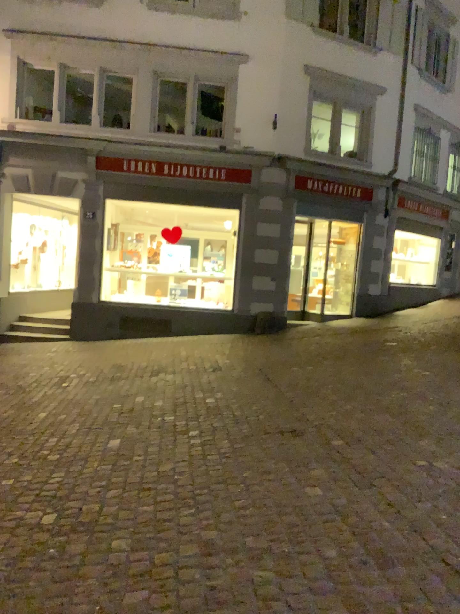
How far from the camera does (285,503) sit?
281cm

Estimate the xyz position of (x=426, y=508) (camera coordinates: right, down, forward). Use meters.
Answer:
(1.03, 1.09, 2.67)

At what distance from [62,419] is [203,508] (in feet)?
7.08

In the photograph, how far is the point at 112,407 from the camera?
4816mm

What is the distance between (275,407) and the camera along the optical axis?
4.77 m

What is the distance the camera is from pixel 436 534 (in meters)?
2.41

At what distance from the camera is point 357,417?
4.37 m

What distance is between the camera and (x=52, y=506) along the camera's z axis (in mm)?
2908

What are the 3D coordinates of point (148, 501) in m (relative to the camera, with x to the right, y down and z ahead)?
(-0.46, 1.15, 2.91)

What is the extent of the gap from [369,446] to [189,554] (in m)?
1.76

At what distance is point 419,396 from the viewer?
16.3 feet

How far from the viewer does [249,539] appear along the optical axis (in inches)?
96.3

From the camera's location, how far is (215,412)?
15.3 ft

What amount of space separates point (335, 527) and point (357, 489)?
478 mm

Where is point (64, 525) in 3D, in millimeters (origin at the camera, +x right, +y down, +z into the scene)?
(-863, 1180, 2680)
